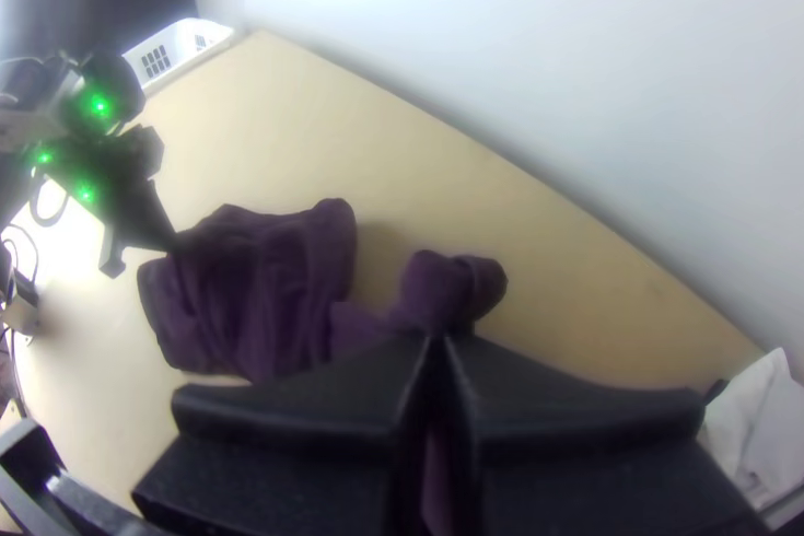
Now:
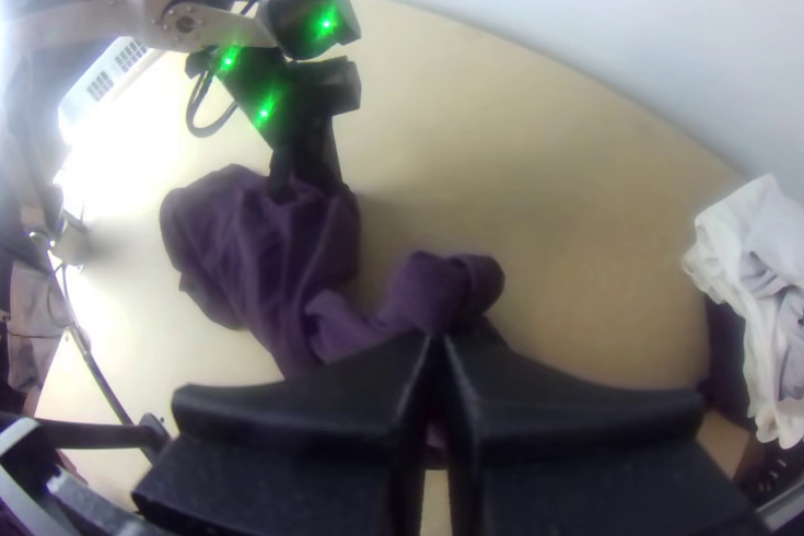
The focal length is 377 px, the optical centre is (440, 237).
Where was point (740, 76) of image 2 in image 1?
[764, 228]
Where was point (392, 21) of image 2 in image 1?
[390, 122]
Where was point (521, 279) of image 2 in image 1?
hidden
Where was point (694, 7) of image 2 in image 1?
[732, 151]
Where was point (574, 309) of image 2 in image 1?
hidden
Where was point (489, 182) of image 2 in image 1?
hidden
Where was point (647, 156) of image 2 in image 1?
[654, 326]
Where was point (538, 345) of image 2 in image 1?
out of view
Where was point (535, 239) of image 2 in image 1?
hidden
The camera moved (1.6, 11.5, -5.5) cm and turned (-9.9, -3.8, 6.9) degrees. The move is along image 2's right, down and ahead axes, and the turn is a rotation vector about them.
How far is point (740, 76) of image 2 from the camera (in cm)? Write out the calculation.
Same point in image 1: (764, 228)
Lens distortion: too large to triangulate
Depth by eye ≈ 39.7 cm
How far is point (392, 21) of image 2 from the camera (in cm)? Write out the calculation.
Same point in image 1: (390, 122)
Lens distortion: too large to triangulate
Depth by eye ≈ 55.4 cm
